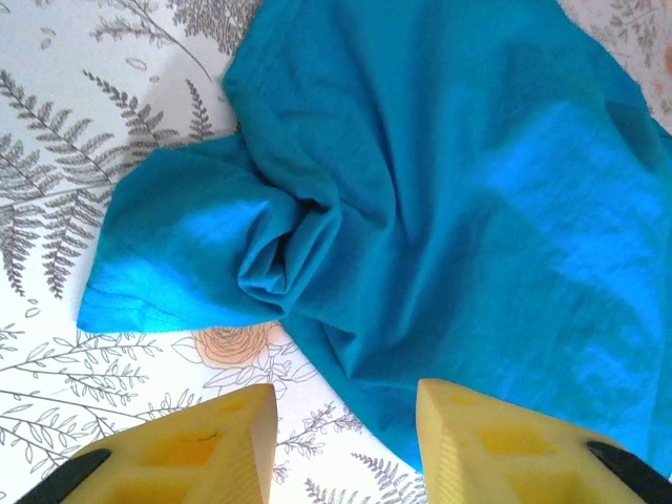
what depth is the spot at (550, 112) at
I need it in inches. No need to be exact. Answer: 10in
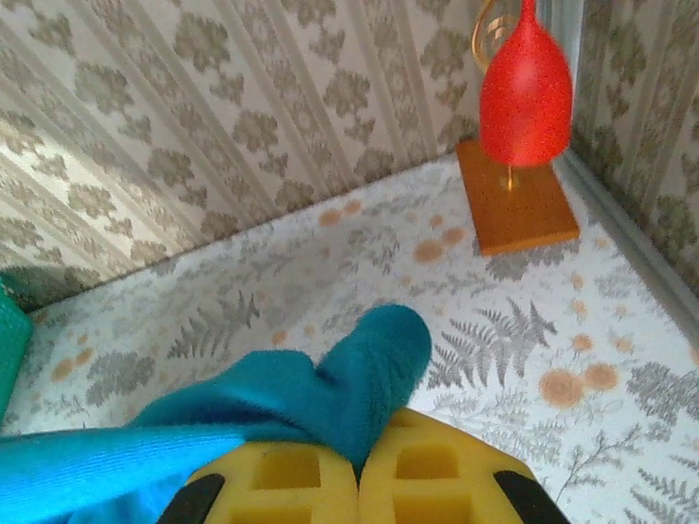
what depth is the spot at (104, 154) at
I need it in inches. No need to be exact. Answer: 23in
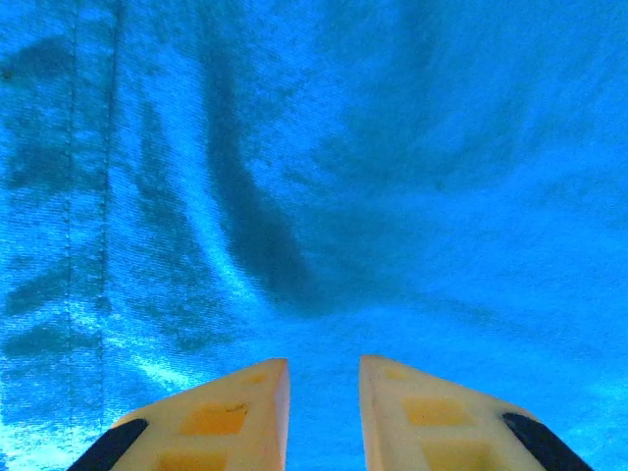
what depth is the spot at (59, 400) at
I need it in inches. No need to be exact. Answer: 4in
